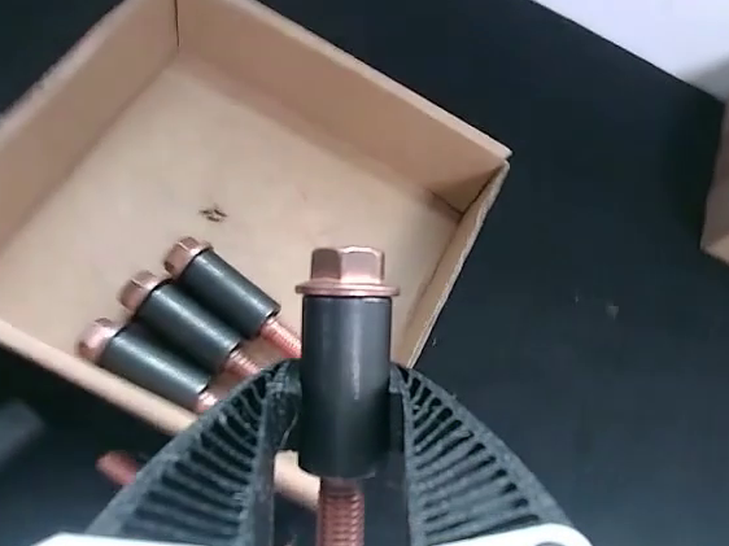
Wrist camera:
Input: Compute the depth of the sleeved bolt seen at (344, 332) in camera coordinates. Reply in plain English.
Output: The camera sees the sleeved bolt seen at (344, 332) at a depth of 11.8 centimeters.
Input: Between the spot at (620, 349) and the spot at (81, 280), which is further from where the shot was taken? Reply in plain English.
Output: Between the spot at (81, 280) and the spot at (620, 349), the object deeper in the scene is the spot at (620, 349).
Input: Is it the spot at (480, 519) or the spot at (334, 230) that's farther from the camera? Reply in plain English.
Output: Comparing how far the spot at (480, 519) and the spot at (334, 230) are from the camera, the farther is the spot at (334, 230).
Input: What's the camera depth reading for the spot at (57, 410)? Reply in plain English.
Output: The estimated depth of the spot at (57, 410) from the camera is 21.8 centimeters.
